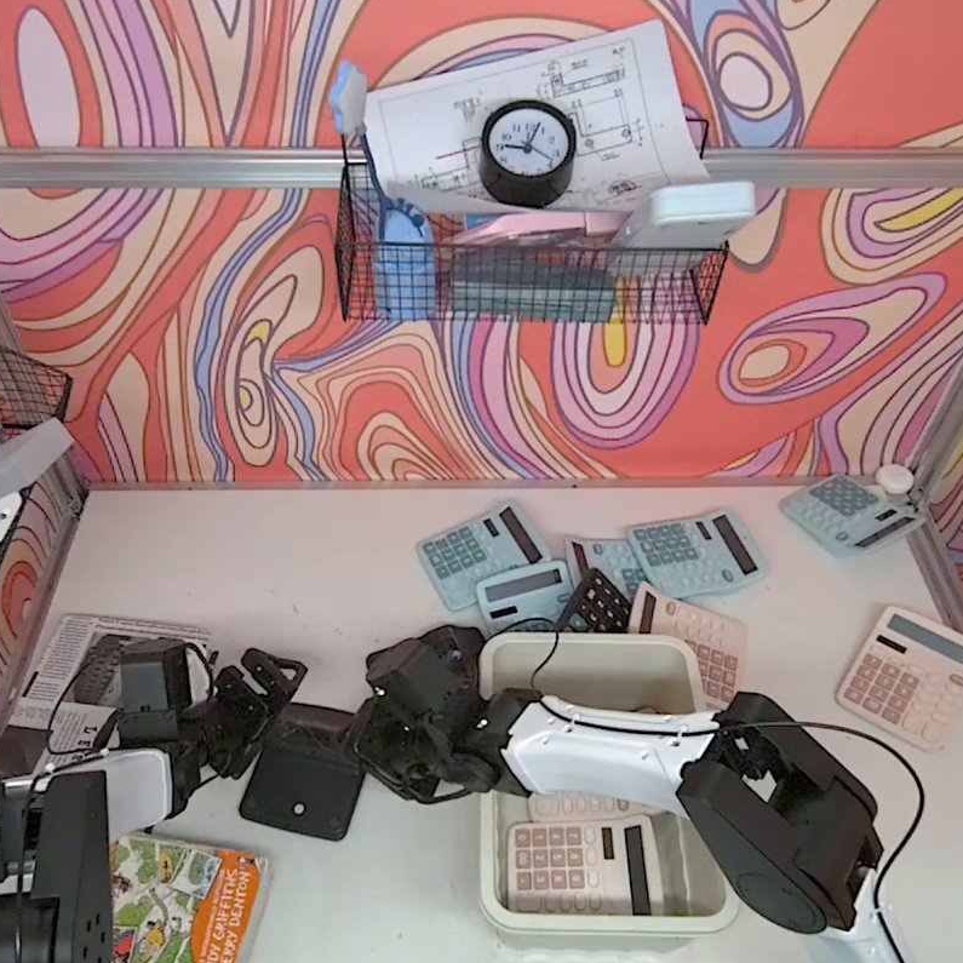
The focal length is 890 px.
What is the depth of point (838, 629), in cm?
106.6
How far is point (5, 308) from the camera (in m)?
1.03
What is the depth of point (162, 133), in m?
0.90
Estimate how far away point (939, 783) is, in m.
0.96
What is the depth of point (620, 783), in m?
0.61
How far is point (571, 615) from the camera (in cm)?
99.1
